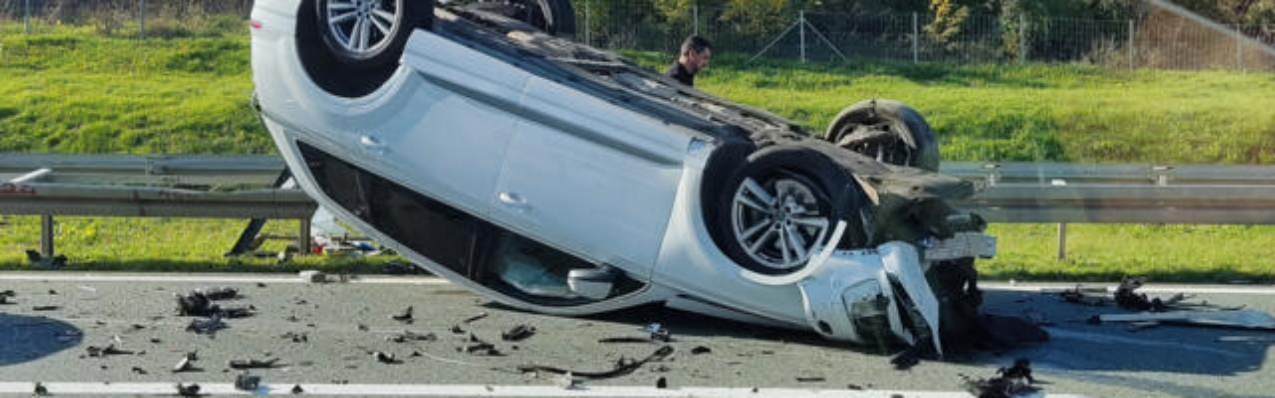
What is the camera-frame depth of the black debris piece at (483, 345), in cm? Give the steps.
Edge pixels: (466, 336), (502, 355)
Actual size parallel to the image plane ≈ 18.4 cm
Apparent size = √((502 - 466)² + (355 - 336)²) = 41 px
Focal length ≈ 1550 px
Distance = focal length × actual size / apparent size = 1550 × 18.4 / 41 = 695.6 cm
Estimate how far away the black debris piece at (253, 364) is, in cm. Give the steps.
Edge pixels: (227, 364), (279, 362)
Actual size parallel to the image plane ≈ 22.3 cm
Apparent size = √((279 - 227)² + (364 - 362)²) = 52 px
Distance = focal length × actual size / apparent size = 1550 × 22.3 / 52 = 664.7 cm
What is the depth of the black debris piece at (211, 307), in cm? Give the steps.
Edge pixels: (175, 308), (253, 308)
Actual size parallel to the image plane ≈ 39.4 cm
Apparent size = 253 - 175 = 78 px
Distance = focal length × actual size / apparent size = 1550 × 39.4 / 78 = 782.9 cm
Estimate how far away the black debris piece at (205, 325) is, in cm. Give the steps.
Edge pixels: (185, 328), (225, 322)
Actual size parallel to the image plane ≈ 19.5 cm
Apparent size = √((225 - 185)² + (328 - 322)²) = 40 px
Distance = focal length × actual size / apparent size = 1550 × 19.5 / 40 = 755.6 cm
